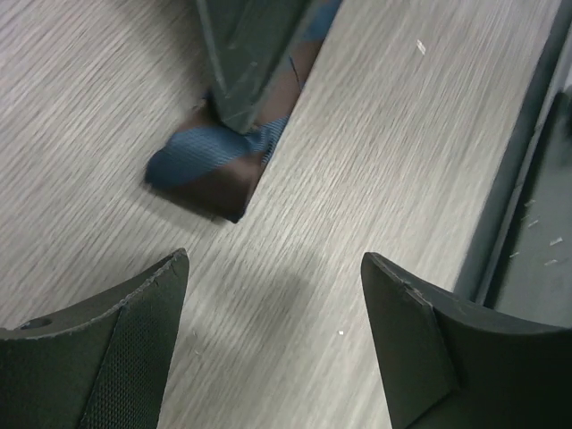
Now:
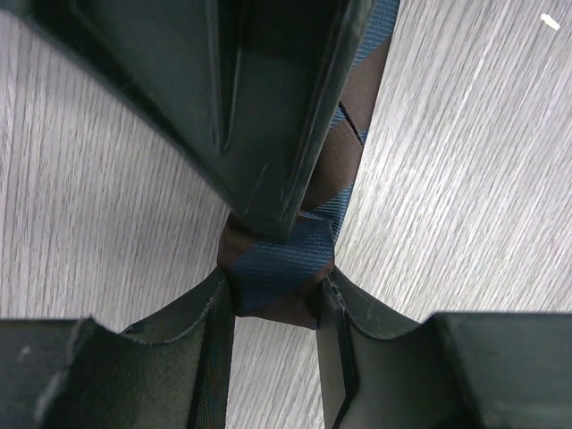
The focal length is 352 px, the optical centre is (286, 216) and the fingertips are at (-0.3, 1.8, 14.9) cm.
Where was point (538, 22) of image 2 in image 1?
[415, 45]
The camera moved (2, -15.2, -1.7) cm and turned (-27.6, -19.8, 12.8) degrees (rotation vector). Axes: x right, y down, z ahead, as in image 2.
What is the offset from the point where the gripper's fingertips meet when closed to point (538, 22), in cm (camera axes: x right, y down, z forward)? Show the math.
In image 1: (415, 45)
Lens distortion: small
Corrected for the turn = (415, 45) rotated by (27.6, 19.8, -12.8) degrees = (620, -466)
Shift in y = -466 - 22 = -488 px
Pixels from centre = -466 - 216 = -682 px
Depth = (focal length * move down - pixels from centre * move ahead) / shift = (352 * (-15.2) - (-682) * (-1.7)) / (-488) = (-5350.4 - 1159.4) / (-488) = -6509.8 / (-488) = 13.3 cm
Right of the camera = (x - centre x) * depth / focal length = (538 - 286) * 13.3 / 352 = 9.5 cm
Down from the camera = (y - centre y) * depth / focal length = (22 - 216) * 13.3 / 352 = -7.3 cm
From the fingertips = (right, down, depth) - fingertips = (9.5, -7.3, 13.3) - (-0.3, 1.8, 14.9) = (9.8, -9.1, -1.6) cm
Between the fingers? no
